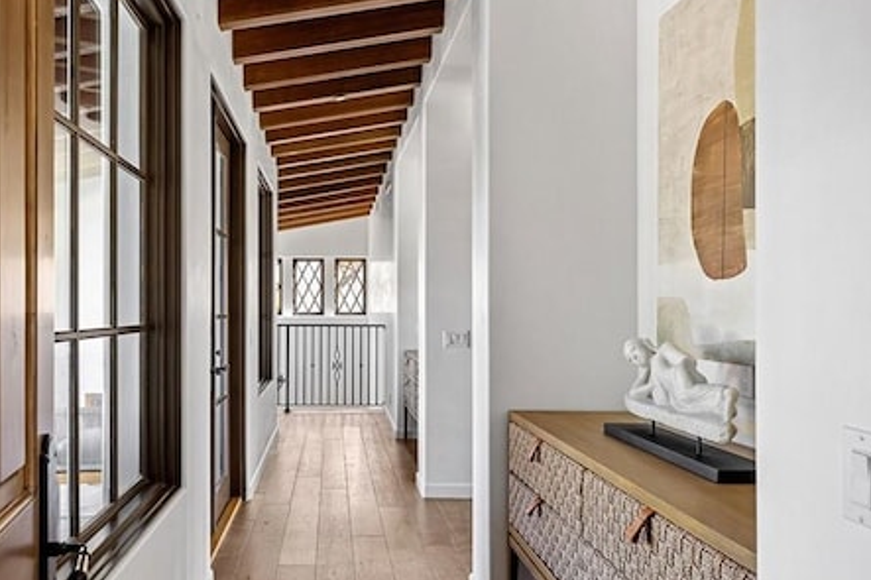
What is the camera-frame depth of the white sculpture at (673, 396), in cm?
205.3
